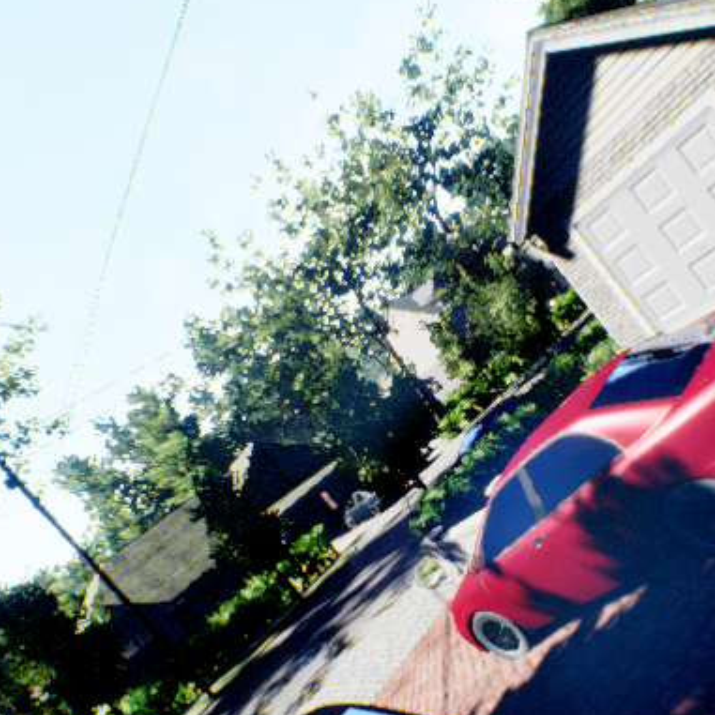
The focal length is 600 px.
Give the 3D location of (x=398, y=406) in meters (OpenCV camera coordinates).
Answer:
(1.25, 1.44, 17.11)

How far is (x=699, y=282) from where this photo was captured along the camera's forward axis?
11.1 m

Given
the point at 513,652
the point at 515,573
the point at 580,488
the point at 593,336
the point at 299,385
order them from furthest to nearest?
1. the point at 593,336
2. the point at 299,385
3. the point at 513,652
4. the point at 515,573
5. the point at 580,488

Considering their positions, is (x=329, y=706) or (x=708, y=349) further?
(x=708, y=349)

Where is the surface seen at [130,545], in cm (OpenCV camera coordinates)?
(-1406, 1195, 3847)

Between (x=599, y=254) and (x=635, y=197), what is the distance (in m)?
1.31

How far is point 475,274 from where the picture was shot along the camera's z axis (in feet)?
70.9

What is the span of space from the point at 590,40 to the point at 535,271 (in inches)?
437

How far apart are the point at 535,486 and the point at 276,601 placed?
78.5ft

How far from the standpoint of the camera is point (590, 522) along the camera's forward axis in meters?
4.65

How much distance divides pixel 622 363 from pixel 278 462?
3646 centimetres

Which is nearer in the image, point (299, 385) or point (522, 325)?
point (299, 385)

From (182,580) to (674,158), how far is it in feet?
107

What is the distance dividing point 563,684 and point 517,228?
980 centimetres

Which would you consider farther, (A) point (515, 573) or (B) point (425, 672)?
(B) point (425, 672)

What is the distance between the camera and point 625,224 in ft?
38.1

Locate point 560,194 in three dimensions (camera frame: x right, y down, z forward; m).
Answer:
(4.14, -3.24, 12.22)

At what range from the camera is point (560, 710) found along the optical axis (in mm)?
4309

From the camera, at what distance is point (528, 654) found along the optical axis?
5.86m

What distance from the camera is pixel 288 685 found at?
14.9 meters

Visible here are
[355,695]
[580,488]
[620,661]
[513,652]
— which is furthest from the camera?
[355,695]

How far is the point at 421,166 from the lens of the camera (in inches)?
1782

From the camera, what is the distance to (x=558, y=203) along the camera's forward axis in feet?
40.5
